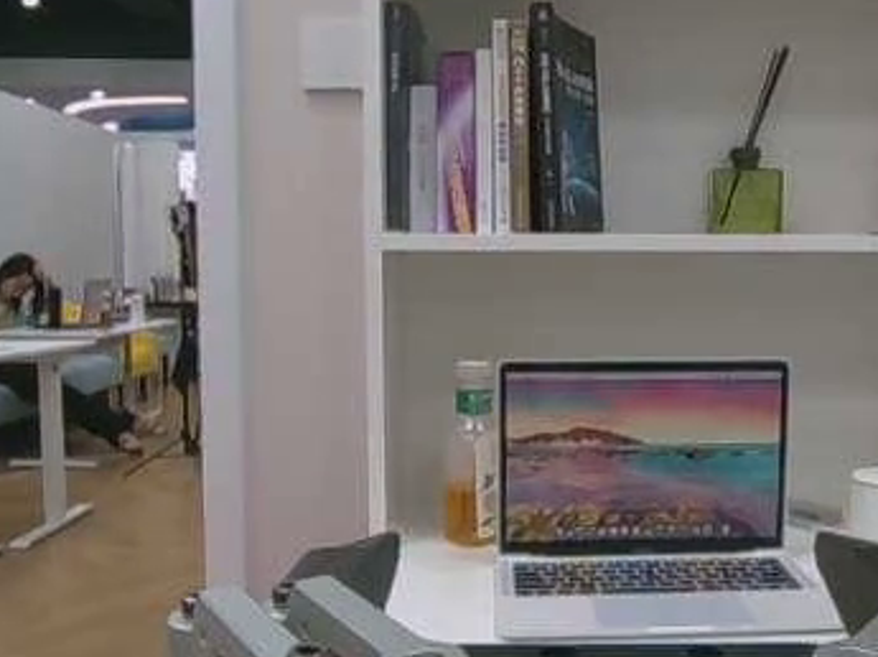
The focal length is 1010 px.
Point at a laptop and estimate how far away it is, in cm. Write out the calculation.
Pixel: (645, 497)
Edge pixels: (502, 501), (785, 501)
Size in pixels = 785 − 502 = 283 px
Actual size ≈ 29.0 cm
Distance = focal length × actual size / size in pixels = 1010 × 29.0 / 283 = 103.5 cm
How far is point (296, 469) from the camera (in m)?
1.313
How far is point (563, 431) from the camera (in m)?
1.019
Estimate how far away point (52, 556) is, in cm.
354.9
